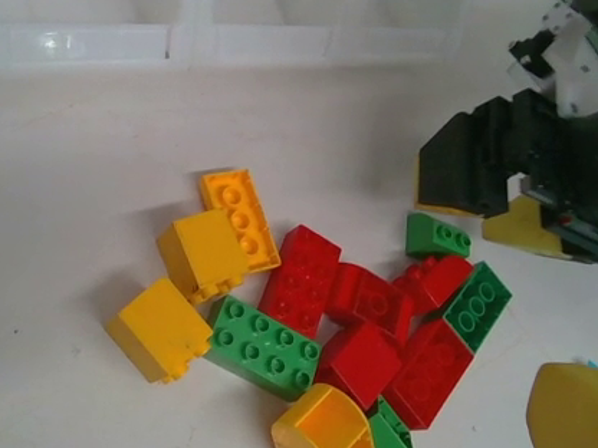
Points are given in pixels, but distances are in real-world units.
Give an estimate of the distance between point 548,35 and point 499,82. roughly 20.2 cm
Point 236,35 is how far from the camera? roughly 34.2 cm
closest to cam between point 536,329 and point 472,203? point 472,203
Point 273,421 is how far from the camera? roughly 31.5 cm
depth from camera for point 548,35 roughly 34.7 cm
How far apart, point to point, are point 472,203 and point 236,35? roughly 17.1 cm
please estimate depth for point 536,246 roughly 38.6 cm
How much distance separates the camera from point 499,82? roughly 54.5 cm
